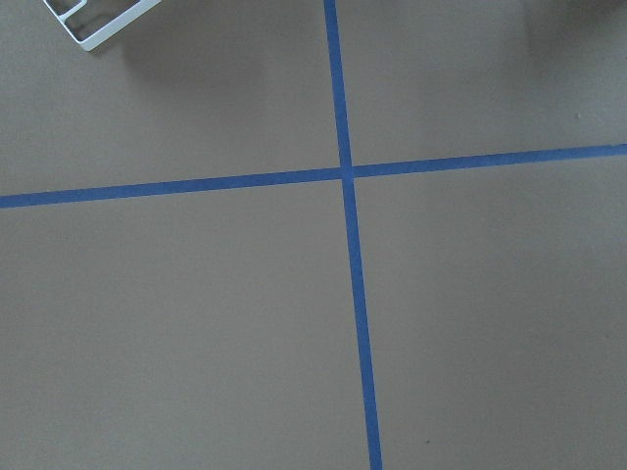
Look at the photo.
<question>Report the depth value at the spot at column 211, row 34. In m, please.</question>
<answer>About 0.374m.</answer>
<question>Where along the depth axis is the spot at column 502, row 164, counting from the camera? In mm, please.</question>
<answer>About 383mm.</answer>
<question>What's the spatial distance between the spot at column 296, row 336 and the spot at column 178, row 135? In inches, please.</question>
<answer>About 7.4in.</answer>
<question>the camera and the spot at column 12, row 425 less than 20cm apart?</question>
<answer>No.</answer>
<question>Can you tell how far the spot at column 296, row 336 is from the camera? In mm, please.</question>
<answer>About 368mm.</answer>
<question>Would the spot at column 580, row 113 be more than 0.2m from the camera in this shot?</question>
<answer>Yes.</answer>
